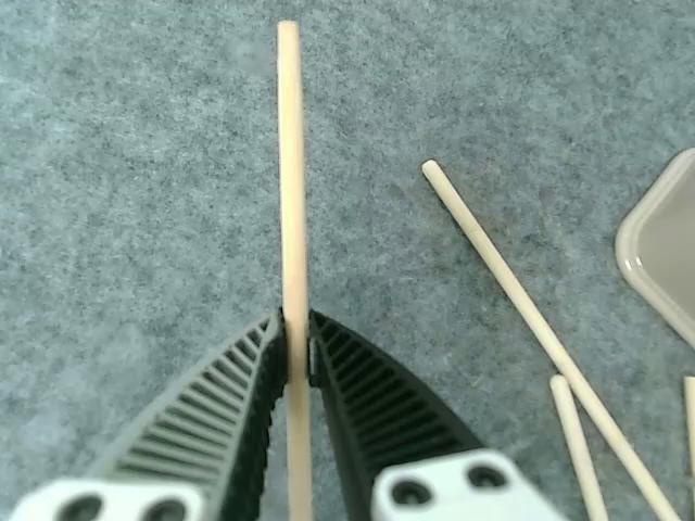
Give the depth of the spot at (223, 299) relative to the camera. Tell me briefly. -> The spot at (223, 299) sits 0.16 m from the camera.
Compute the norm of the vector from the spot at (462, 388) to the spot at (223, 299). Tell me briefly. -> As the crow flies, the spot at (462, 388) to the spot at (223, 299) is 0.09 m.
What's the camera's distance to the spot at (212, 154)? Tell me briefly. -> The spot at (212, 154) is at a depth of 0.17 m.
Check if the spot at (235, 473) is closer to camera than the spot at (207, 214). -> Yes
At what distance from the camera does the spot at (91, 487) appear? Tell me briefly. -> Seen from the camera, the spot at (91, 487) lies at a depth of 0.07 m.
